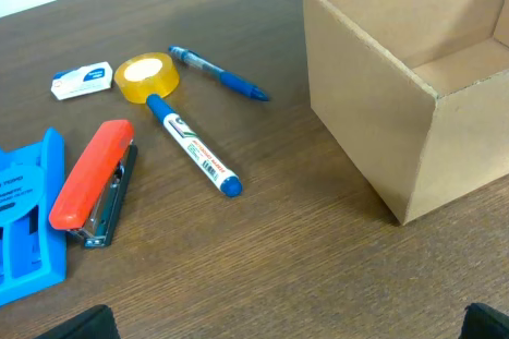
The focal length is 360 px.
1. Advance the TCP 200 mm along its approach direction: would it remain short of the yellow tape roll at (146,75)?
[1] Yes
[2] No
1
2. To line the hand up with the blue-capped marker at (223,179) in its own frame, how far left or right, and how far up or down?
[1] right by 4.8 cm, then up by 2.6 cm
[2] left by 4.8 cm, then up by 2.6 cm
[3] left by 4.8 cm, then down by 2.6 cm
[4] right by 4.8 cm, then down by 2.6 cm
3
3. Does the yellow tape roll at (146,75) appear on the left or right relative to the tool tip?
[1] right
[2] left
2
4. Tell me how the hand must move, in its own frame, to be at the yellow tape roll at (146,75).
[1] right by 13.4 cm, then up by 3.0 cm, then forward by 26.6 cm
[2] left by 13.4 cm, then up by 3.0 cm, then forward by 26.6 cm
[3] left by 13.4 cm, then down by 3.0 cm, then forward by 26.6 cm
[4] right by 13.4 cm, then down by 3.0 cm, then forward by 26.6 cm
2
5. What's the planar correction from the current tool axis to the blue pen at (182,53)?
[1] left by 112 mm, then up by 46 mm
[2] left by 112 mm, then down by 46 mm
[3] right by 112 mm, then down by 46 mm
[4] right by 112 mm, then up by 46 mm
1
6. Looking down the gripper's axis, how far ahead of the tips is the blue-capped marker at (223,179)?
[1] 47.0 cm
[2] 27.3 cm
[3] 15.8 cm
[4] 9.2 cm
3
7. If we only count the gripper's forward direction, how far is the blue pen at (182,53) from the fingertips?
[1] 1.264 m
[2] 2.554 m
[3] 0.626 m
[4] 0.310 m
4
